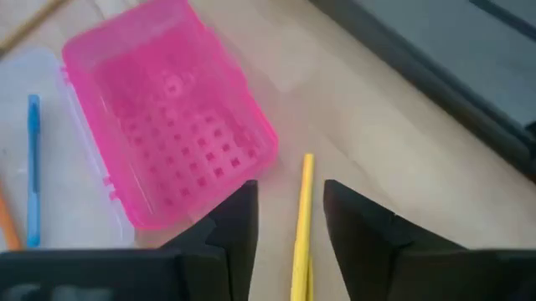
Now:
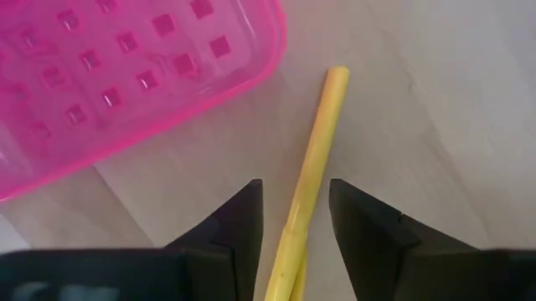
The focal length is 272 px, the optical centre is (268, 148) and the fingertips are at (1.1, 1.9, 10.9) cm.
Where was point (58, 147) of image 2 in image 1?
[175, 208]
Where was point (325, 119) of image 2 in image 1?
[306, 178]
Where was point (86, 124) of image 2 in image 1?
[189, 195]
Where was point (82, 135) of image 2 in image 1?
[186, 201]
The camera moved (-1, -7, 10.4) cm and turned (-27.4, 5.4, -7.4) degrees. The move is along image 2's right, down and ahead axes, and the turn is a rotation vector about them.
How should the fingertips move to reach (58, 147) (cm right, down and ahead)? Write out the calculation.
Same point in image 1: (175, 208)
Lens distortion: small
Corrected for the turn = (175, 208) rotated by (27.4, -5.4, 7.4) degrees = (144, 60)
Shift in y = 60 - 147 = -87 px
Pixels from centre = 60 - 148 = -88 px
Depth = (focal length * move down - pixels from centre * move ahead) / shift = (272 * (-7) - (-88) * 10.4) / (-87) = (-1904 - (-915.2)) / (-87) = -988.8 / (-87) = 11.4 cm
Right of the camera = (x - centre x) * depth / focal length = (58 - 268) * 11.4 / 272 = -8.8 cm
Down from the camera = (y - centre y) * depth / focal length = (147 - 148) * 11.4 / 272 = 0.0 cm
Offset = (right, down, depth) - fingertips = (-8.8, 0.0, 11.4) - (1.1, 1.9, 10.9) = (-9.9, -1.9, 0.5) cm
If I closed now, would that point be between the fingertips? no
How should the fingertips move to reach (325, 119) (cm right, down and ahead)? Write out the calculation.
Same point in image 1: (306, 178)
Lens distortion: small
Corrected for the turn = (306, 178) rotated by (27.4, -5.4, 7.4) degrees = (286, 47)
Shift in y = 47 - 119 = -72 px
Pixels from centre = 47 - 148 = -101 px
Depth = (focal length * move down - pixels from centre * move ahead) / shift = (272 * (-7) - (-101) * 10.4) / (-72) = (-1904 - (-1050.4)) / (-72) = -853.6 / (-72) = 11.9 cm
Right of the camera = (x - centre x) * depth / focal length = (325 - 268) * 11.9 / 272 = 2.5 cm
Down from the camera = (y - centre y) * depth / focal length = (119 - 148) * 11.9 / 272 = -1.3 cm
Offset = (right, down, depth) - fingertips = (2.5, -1.3, 11.9) - (1.1, 1.9, 10.9) = (1.4, -3.2, 1.0) cm
If I closed now, would that point be between the fingertips? no
